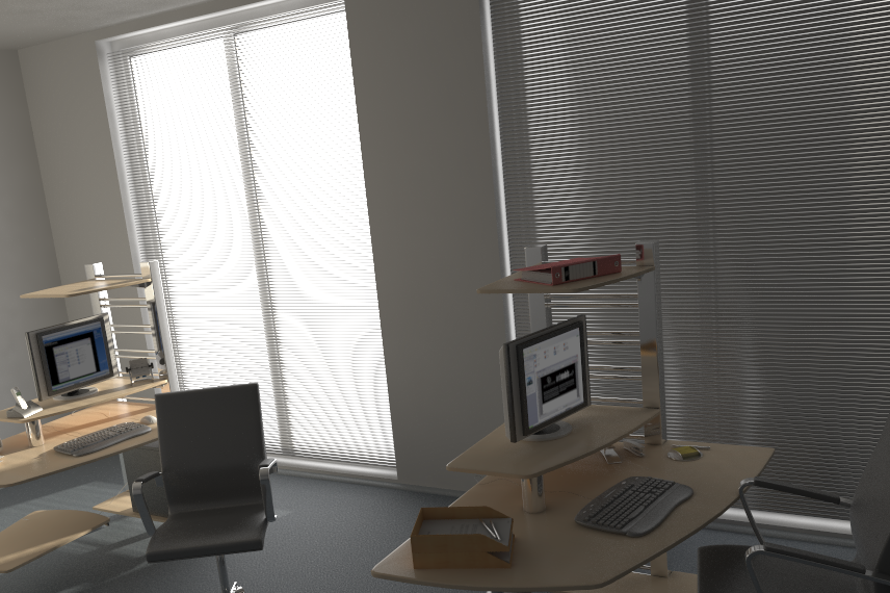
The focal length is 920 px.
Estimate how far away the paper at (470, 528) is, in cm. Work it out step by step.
Endpoints: (422, 522), (509, 532)
Real size ≈ 28.5 cm
Size in pixels = √((509 − 422)² + (532 − 522)²) = 88 px
Depth = focal length × real size / size in pixels = 920 × 28.5 / 88 = 298.0 cm
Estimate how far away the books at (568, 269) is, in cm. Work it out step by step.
Endpoints: (515, 277), (621, 263)
Real size ≈ 41.5 cm
Size in pixels = √((621 − 515)² + (277 − 263)²) = 107 px
Depth = focal length × real size / size in pixels = 920 × 41.5 / 107 = 356.8 cm
